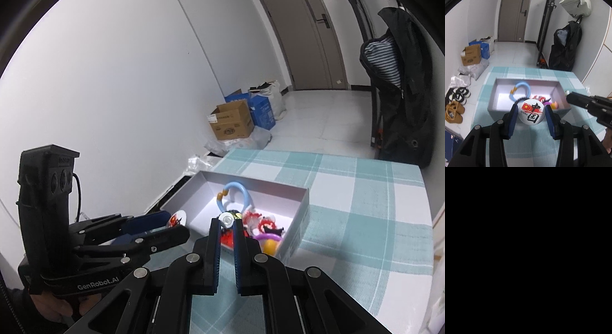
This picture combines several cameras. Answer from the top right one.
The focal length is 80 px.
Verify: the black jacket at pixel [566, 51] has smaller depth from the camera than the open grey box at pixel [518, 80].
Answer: no
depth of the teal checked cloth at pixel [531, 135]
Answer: 16.0 centimetres
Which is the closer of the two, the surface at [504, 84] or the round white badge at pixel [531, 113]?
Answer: the round white badge at pixel [531, 113]
